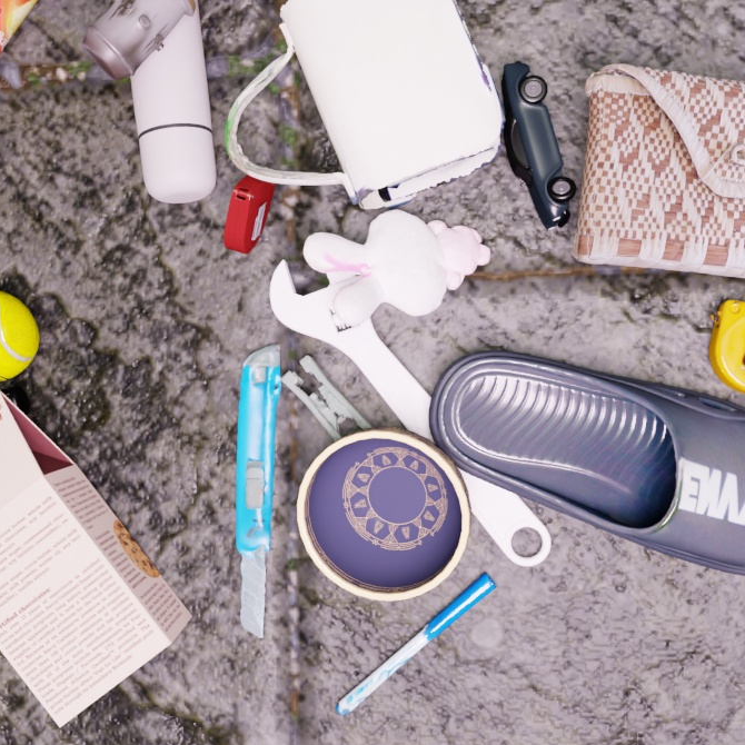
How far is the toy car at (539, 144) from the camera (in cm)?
68.3
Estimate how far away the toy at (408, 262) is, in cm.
68.9
